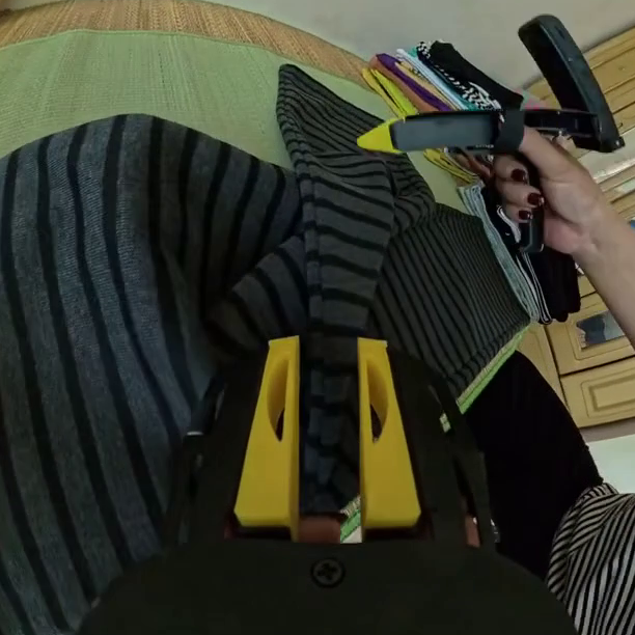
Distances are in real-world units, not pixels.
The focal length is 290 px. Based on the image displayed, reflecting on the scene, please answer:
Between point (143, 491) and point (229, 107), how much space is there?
441 mm

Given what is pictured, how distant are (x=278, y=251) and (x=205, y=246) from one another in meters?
0.060

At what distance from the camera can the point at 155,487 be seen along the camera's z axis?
0.427 feet

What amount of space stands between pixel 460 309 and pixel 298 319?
0.285 metres

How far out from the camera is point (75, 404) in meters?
0.123

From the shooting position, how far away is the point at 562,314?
0.602 metres

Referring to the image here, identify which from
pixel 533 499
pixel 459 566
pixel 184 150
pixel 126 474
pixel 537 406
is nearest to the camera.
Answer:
pixel 459 566

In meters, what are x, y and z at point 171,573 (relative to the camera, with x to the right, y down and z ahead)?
(-0.030, 0.050, 0.039)

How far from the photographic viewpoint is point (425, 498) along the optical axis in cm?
5.9

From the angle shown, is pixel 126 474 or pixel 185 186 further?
pixel 185 186

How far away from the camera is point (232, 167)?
0.650 feet

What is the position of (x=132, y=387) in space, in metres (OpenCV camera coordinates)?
(-0.107, 0.038, 0.145)

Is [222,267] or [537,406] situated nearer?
[222,267]

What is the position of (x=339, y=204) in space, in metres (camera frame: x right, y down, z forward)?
(0.020, -0.106, 0.264)

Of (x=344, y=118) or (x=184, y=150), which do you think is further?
(x=344, y=118)

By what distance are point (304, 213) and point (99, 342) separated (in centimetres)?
18.4

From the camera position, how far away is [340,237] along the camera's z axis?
0.829 ft

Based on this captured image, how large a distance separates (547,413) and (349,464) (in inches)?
17.04

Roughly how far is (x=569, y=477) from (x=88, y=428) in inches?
22.87

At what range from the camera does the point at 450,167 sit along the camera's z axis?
0.738 meters

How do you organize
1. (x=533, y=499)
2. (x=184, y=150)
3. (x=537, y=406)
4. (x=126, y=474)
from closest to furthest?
(x=126, y=474)
(x=184, y=150)
(x=533, y=499)
(x=537, y=406)

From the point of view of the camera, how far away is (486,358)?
0.384 meters

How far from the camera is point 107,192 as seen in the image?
0.135 metres
